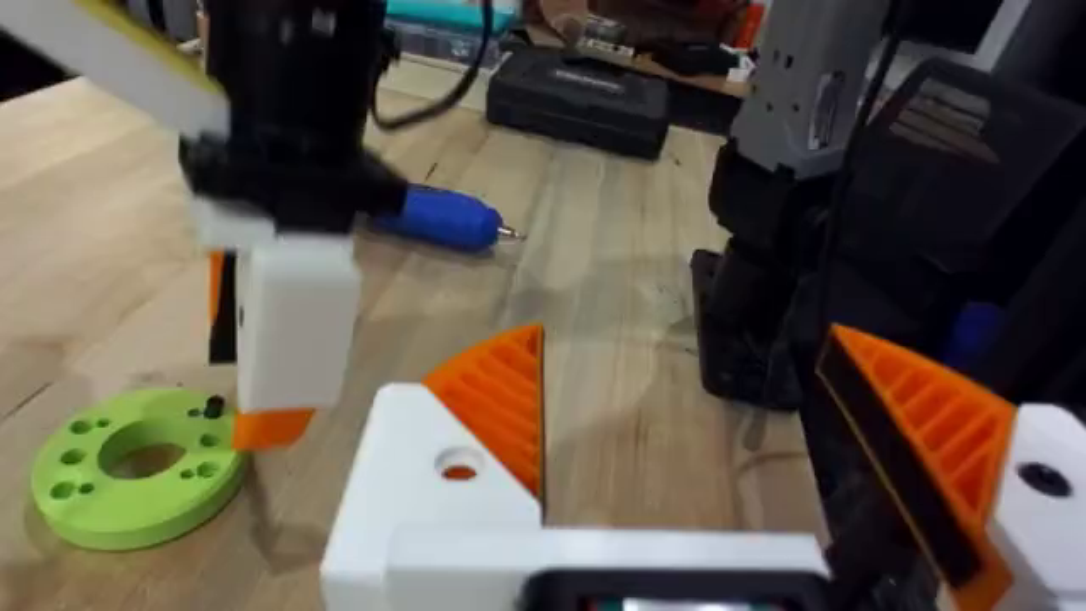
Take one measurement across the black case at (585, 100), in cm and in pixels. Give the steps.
Actual span ≈ 22.8 cm
Opposite edges: (490, 78), (667, 120)
Apparent span = √((667 − 490)² + (120 − 78)²) = 182 px
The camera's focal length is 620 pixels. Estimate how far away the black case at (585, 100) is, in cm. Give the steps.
Depth = focal length × actual span / apparent span = 620 × 22.8 / 182 = 77.7 cm
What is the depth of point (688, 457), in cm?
38.7
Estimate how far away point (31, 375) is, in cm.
35.1
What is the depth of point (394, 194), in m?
0.20
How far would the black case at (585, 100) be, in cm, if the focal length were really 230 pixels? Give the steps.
Depth = focal length × actual span / apparent span = 230 × 22.8 / 182 = 28.8 cm
